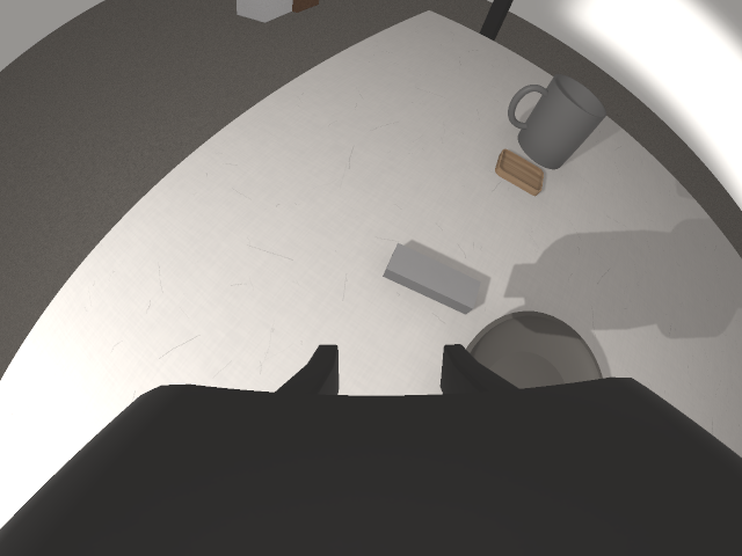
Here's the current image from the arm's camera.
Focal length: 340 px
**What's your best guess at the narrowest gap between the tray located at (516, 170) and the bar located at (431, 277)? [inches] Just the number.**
7

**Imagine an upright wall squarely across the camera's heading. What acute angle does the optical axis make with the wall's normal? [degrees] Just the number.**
64

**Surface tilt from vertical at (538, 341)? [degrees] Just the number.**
64

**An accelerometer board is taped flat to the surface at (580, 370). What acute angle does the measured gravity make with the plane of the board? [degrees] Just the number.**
57

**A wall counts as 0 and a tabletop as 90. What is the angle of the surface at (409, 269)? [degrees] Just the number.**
90

